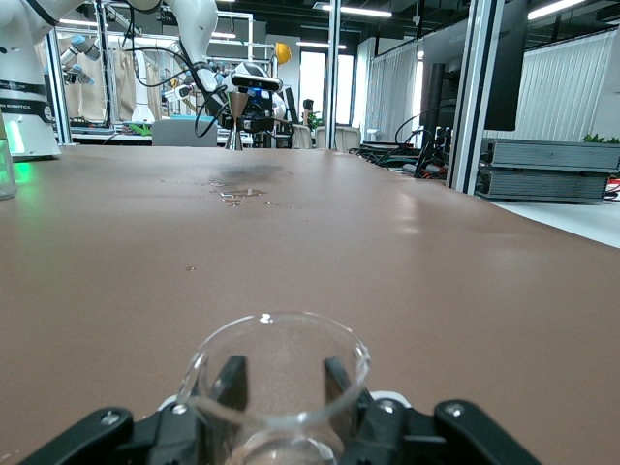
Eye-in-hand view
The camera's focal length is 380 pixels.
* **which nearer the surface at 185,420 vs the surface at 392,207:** the surface at 185,420
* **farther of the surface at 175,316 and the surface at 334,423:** the surface at 175,316
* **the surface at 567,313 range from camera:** 272 mm
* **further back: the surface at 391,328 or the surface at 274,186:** the surface at 274,186
